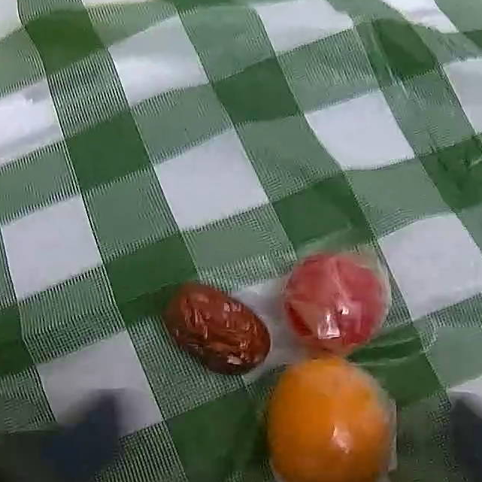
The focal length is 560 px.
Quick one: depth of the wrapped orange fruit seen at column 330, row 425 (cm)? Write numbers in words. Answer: Fourteen centimetres.
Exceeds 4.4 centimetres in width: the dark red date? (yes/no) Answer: No.
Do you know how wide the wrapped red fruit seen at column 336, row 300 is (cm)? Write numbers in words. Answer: Three centimetres.
